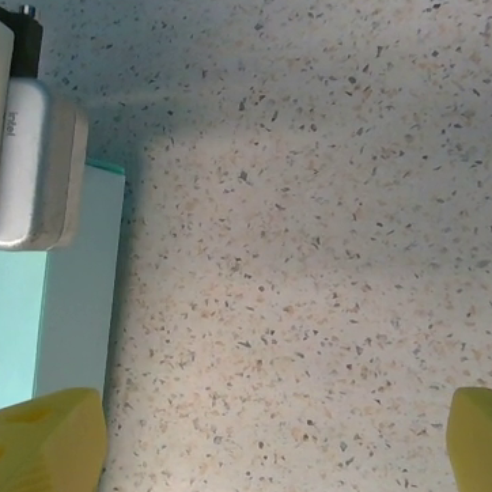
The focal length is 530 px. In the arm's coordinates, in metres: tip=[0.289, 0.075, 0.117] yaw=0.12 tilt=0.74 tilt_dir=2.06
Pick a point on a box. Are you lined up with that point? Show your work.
Box: at (82, 279)
Where the gripper would land, going straight down: (366, 373)
Gap right in the image ≈ -0.106 m
Gap up in the image ≈ 0.036 m
Image right, in the arm's axes = (cos(yaw), sin(yaw)) = (cos(0.12), sin(0.12)) = (0.993, 0.120)
Image up, in the arm's axes = (-sin(yaw), cos(yaw)) = (-0.120, 0.993)
Move = gap right * image right + gap up * image up = -0.106 * (0.993, 0.120) + 0.036 * (-0.120, 0.993) = (-0.110, 0.023) m
New position = tip + move = (0.289, 0.075) + (-0.110, 0.023) = (0.179, 0.098) m
Length of the move = sqrt((-0.110)^2 + 0.023^2) = 0.112 m
Lined up (within 0.02 m)? 0.112 >= 0.02, so no
